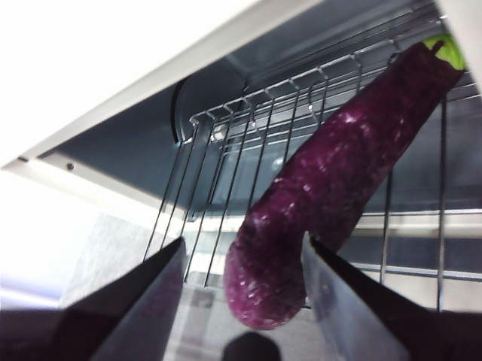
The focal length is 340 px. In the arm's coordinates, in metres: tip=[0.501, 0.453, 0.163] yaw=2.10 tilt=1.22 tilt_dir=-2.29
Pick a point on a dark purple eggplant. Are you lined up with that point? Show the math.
Dark purple eggplant: pixel (324, 195)
Spot straight below the gripper: (246, 244)
Gap right in the image ≈ 0.030 m
Gap up in the image ≈ 0.016 m
Image right, in the arm's axes = (cos(yaw), sin(yaw)) = (cos(2.10), sin(2.10)) = (-0.505, 0.863)
Image up, in the arm's axes = (-sin(yaw), cos(yaw)) = (-0.863, -0.505)
Move = gap right · image right + gap up · image up = 0.030 · (-0.505, 0.863) + 0.016 · (-0.863, -0.505) = (-0.029, 0.018) m
Target = tip + move = (0.501, 0.453) + (-0.029, 0.018) = (0.472, 0.471) m
Length of the move = √((-0.029)² + 0.018²) = 0.034 m
Lined up (within 0.02 m)? 0.034 ≥ 0.02, so no
